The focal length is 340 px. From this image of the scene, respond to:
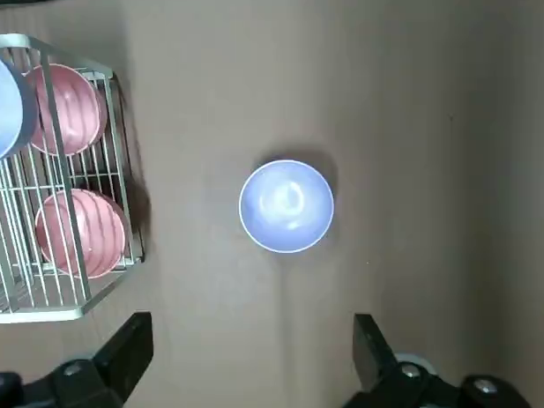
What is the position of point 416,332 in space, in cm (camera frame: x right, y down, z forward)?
(24.3, 21.7, 56.8)

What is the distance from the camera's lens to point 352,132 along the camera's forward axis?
1.716ft

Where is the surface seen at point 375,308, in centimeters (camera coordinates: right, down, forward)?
(17.1, 17.4, 56.2)

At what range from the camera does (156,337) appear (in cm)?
58.5

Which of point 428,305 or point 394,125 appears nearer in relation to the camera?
point 394,125

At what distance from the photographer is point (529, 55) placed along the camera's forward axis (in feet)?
1.642

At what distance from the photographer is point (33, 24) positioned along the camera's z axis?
51.9 cm

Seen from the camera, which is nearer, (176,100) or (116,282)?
(116,282)

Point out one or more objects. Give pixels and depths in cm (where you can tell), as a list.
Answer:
- wire rack [70,159]
- purple bowl [286,206]: 52.9 cm

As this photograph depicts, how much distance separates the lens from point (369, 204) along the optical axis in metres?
0.539

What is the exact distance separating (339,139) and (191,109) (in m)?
0.230

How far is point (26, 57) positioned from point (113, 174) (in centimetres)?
19.5

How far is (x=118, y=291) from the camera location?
578mm

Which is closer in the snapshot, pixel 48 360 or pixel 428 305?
pixel 428 305

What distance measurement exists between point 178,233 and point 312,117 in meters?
0.283

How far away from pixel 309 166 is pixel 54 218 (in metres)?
0.368

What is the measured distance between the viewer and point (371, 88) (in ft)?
1.677

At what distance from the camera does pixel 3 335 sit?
60.2cm
